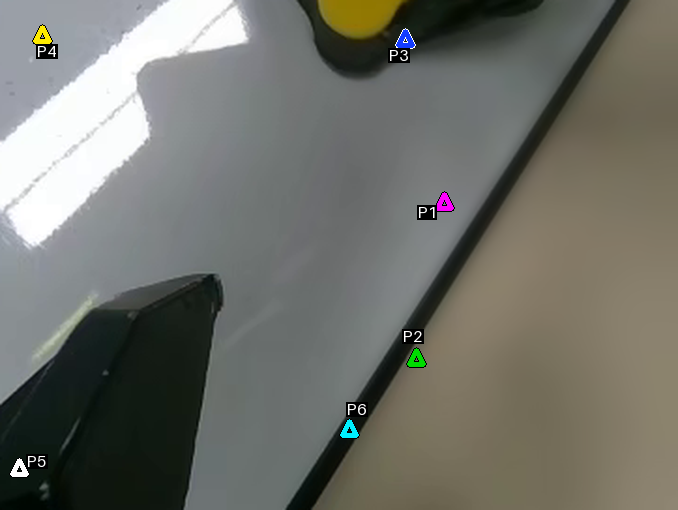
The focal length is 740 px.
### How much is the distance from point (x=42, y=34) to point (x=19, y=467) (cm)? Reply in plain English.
A string stretched from point (x=42, y=34) to point (x=19, y=467) would measure 12.7 cm.

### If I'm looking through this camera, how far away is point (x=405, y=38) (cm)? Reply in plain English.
Point (x=405, y=38) has a depth from the camera of 17.9 cm.

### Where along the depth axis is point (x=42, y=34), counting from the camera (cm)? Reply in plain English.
Measured from the camera, point (x=42, y=34) is 16.4 cm away.

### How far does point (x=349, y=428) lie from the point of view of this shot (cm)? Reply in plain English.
Point (x=349, y=428) has a depth from the camera of 17.7 cm.

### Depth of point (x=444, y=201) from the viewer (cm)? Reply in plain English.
From the viewpoint of this photo, point (x=444, y=201) is 20.1 cm away.

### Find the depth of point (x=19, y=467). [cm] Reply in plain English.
Relative to the camera, point (x=19, y=467) sits at a depth of 6.3 cm.

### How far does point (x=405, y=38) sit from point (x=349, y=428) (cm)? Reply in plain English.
The 3D distance between point (x=349, y=428) and point (x=405, y=38) comes to 9.5 cm.

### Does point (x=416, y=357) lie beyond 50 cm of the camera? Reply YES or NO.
NO

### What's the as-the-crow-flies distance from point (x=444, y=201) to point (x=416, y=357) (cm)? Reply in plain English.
Point (x=444, y=201) and point (x=416, y=357) sit about 4.4 cm from each other.

